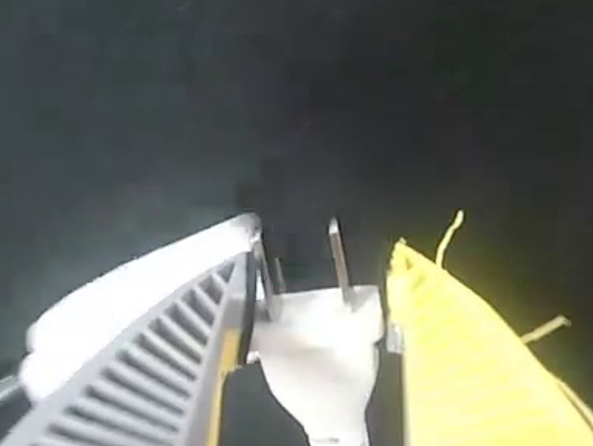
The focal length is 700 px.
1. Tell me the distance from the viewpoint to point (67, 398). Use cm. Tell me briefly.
Close to 9.4 centimeters.
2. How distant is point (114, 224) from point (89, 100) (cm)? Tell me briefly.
~3.2 centimeters
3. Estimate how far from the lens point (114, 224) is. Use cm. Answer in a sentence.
I'd say 18.6 centimeters.
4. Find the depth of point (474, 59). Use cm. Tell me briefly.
Roughly 18.1 centimeters from the viewpoint.
